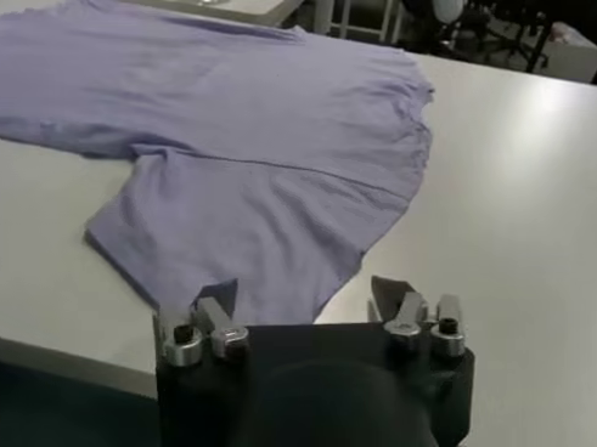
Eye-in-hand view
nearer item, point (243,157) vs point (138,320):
point (138,320)
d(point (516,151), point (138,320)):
389 mm
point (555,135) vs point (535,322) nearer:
point (535,322)
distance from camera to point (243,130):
380 mm
